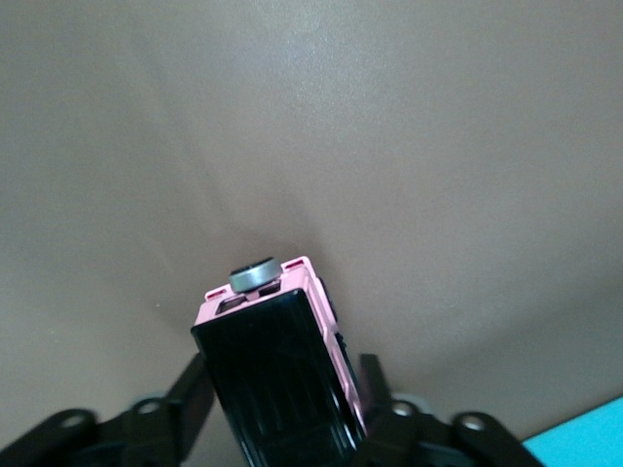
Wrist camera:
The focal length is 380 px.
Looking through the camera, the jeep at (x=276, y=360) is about 13 cm away.
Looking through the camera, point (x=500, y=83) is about 18 cm away.
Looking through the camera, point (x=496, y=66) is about 18 cm away.
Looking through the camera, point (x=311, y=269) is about 17 cm away.
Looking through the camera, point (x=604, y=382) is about 19 cm away.
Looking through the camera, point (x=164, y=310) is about 18 cm away.
